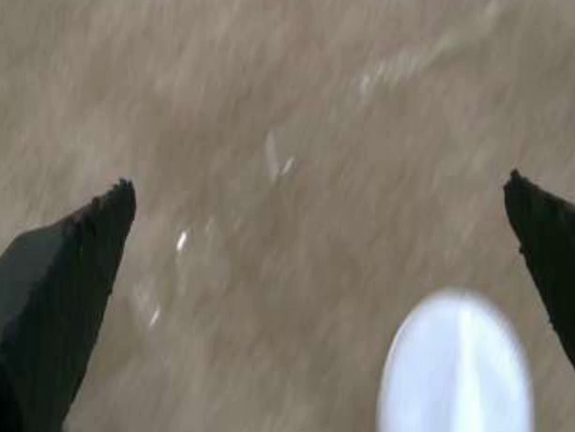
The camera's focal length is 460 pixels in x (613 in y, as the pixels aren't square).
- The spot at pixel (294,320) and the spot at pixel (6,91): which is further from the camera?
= spot at pixel (6,91)
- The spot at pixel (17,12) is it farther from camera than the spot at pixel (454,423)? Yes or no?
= yes
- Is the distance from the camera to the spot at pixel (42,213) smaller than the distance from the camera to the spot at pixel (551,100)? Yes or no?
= no
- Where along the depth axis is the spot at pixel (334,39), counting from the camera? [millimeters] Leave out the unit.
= 533
